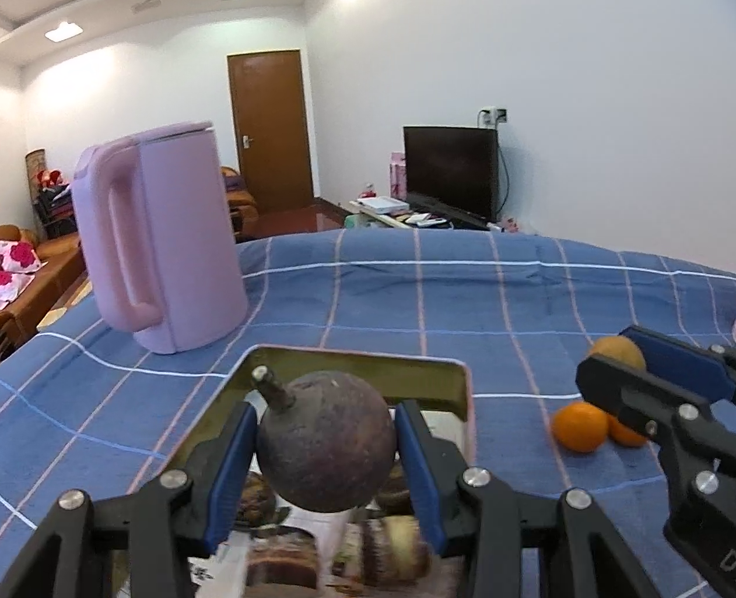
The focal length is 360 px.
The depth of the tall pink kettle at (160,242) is 26.8 centimeters.
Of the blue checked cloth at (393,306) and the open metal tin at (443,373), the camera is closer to the open metal tin.
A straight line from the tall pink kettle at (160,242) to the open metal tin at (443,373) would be 25.0 centimeters long.
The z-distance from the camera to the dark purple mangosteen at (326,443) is 9.4 centimeters.
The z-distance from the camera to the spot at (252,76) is 344.4 centimeters.
